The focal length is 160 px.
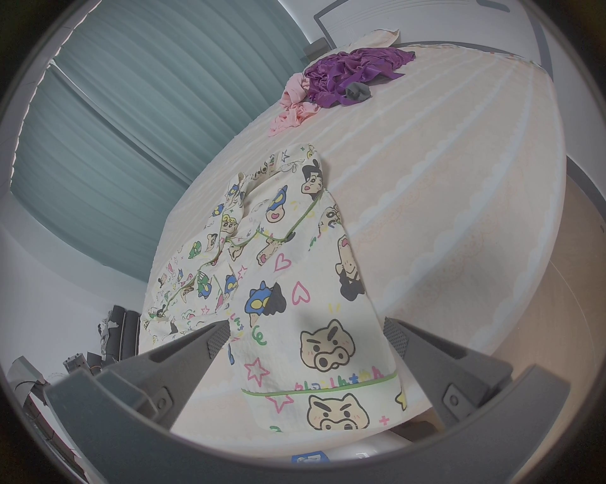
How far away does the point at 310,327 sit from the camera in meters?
0.137

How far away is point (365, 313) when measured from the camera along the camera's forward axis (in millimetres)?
121

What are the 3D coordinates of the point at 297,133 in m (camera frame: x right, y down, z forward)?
(-0.014, -0.284, 0.379)

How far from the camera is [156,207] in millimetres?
1318

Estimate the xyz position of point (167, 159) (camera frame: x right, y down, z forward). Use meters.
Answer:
(-1.201, -0.737, 1.094)

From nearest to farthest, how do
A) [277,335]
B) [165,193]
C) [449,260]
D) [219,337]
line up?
[219,337], [449,260], [277,335], [165,193]

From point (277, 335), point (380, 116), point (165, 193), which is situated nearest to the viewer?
point (277, 335)

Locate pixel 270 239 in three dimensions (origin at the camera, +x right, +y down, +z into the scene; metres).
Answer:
(-0.043, -0.003, 0.212)

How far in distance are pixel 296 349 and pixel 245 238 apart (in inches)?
7.00

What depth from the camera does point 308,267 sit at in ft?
0.536

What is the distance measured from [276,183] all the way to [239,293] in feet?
0.658

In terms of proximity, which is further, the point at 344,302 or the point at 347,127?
the point at 347,127

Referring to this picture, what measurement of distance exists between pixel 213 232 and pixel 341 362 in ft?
1.122

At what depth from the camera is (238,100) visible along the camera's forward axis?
3.528 ft

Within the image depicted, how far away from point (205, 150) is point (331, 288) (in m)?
1.655

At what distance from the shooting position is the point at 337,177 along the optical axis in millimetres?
221

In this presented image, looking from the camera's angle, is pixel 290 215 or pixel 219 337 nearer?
pixel 219 337

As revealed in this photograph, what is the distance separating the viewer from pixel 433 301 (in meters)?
0.100

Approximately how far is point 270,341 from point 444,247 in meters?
0.181

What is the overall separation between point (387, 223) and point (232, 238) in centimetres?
23.4

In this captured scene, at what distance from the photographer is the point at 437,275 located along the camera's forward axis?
106mm

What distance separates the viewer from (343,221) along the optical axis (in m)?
0.182

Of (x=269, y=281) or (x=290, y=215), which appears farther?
(x=290, y=215)
